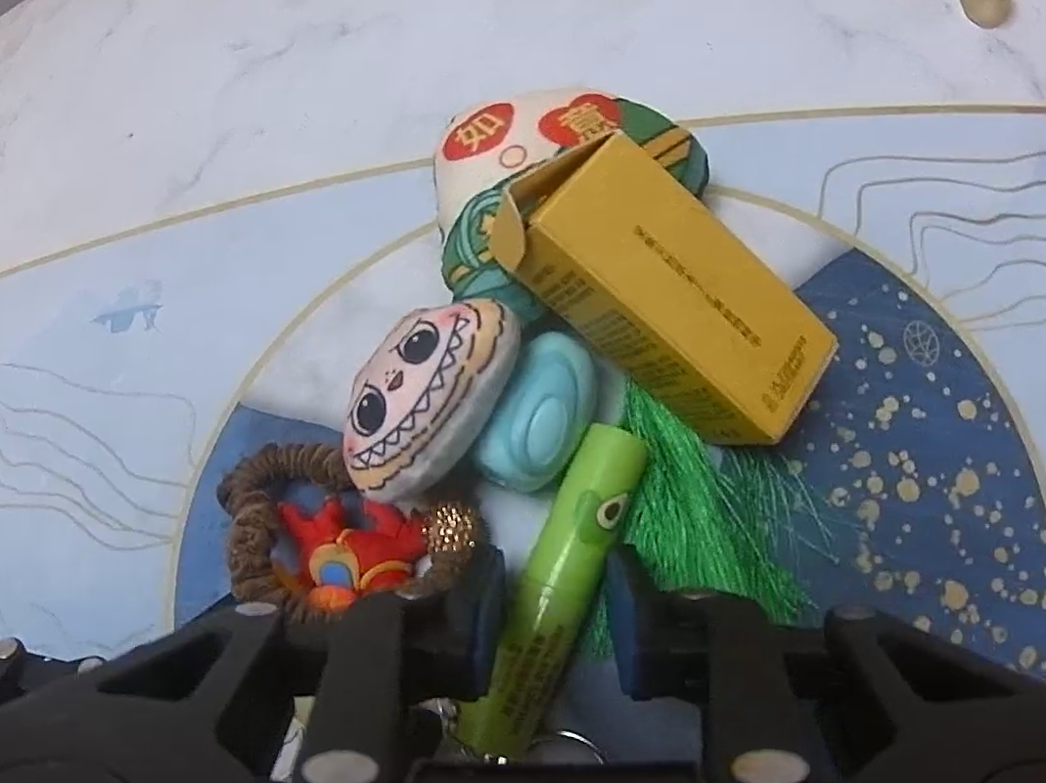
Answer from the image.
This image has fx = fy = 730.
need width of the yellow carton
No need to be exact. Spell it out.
four centimetres

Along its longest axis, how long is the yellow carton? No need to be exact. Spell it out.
eight centimetres

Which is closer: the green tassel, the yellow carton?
the yellow carton

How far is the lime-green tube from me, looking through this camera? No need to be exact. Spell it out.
fifteen centimetres

